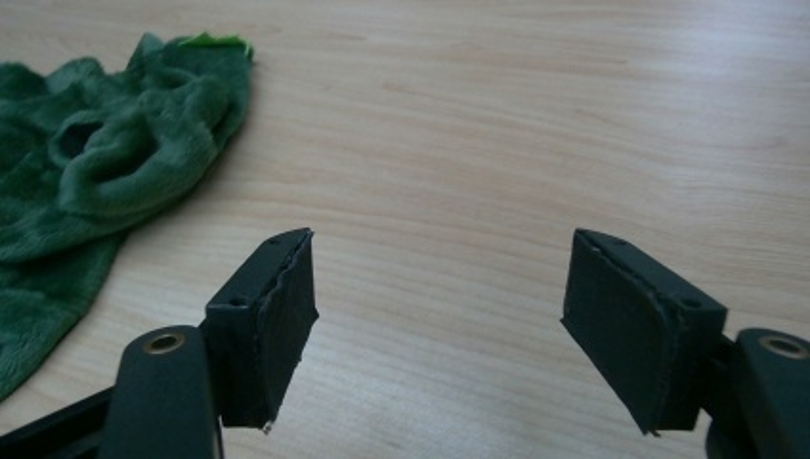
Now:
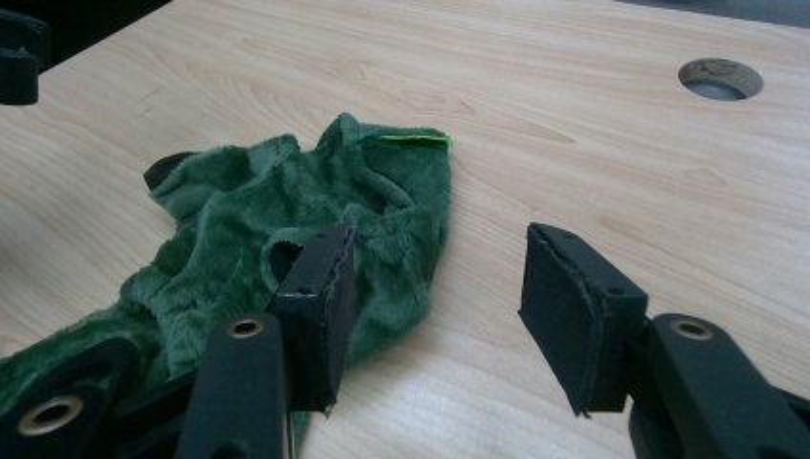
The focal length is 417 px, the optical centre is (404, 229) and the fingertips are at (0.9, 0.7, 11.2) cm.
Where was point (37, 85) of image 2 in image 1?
out of view
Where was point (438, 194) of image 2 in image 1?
[232, 77]
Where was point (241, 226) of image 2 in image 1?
[32, 126]
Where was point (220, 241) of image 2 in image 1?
[4, 136]
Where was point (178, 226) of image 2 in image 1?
out of view
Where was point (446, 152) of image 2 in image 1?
[243, 50]
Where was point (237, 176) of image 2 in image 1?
[28, 90]
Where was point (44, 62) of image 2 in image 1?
out of view
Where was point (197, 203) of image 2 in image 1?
out of view
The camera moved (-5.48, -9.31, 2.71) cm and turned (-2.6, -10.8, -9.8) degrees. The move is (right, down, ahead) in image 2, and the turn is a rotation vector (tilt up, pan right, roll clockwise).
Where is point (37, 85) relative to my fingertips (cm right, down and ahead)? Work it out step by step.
Same point in image 1: out of view, so can't triangulate
Estimated depth ≈ 20.1 cm
Right of the camera ≈ -17.9 cm
Down from the camera ≈ -7.0 cm
Offset = (right, down, depth) - fingertips = (-17.9, -7.0, 20.1) - (0.9, 0.7, 11.2) = (-18.8, -7.7, 8.9) cm
If I closed now, would that point be between the fingertips? no
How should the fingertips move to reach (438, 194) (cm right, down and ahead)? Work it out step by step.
Same point in image 1: (232, 77)
Lens distortion: small
With the camera's turn undone = (232, 77) rotated by (2.6, 10.8, 9.8) degrees = (344, 44)
Shift in y = 44 - 194 = -150 px
Pixels from centre = 44 - 229 = -185 px
Depth = (focal length * move down - pixels from centre * move ahead) / shift = (417 * (-9.31) - (-185) * 2.71) / (-150) = (-3882.27 - (-501.35)) / (-150) = -3380.92 / (-150) = 22.5 cm
Right of the camera = (x - centre x) * depth / focal length = (438 - 404) * 22.5 / 417 = 1.8 cm
Down from the camera = (y - centre y) * depth / focal length = (194 - 229) * 22.5 / 417 = -1.9 cm
Offset = (right, down, depth) - fingertips = (1.8, -1.9, 22.5) - (0.9, 0.7, 11.2) = (0.9, -2.6, 11.3) cm
If I closed now, would that point be between the fingertips? no
